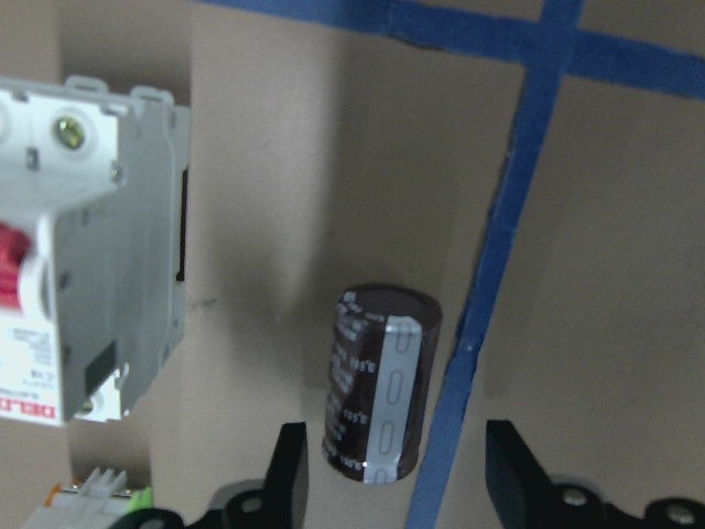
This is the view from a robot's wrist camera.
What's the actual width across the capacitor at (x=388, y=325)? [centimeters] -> In reality, the capacitor at (x=388, y=325) is 2.7 centimeters wide.
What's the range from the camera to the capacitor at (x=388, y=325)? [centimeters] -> The estimated depth of the capacitor at (x=388, y=325) from the camera is 13.2 centimeters.
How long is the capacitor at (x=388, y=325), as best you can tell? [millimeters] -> The length of the capacitor at (x=388, y=325) is about 57 millimeters.
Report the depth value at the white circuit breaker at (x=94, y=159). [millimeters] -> The white circuit breaker at (x=94, y=159) sits 102 millimeters from the camera.
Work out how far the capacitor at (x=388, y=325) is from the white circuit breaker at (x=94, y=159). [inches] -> The white circuit breaker at (x=94, y=159) lies at a distance from the capacitor at (x=388, y=325) of about 3.0 inches.
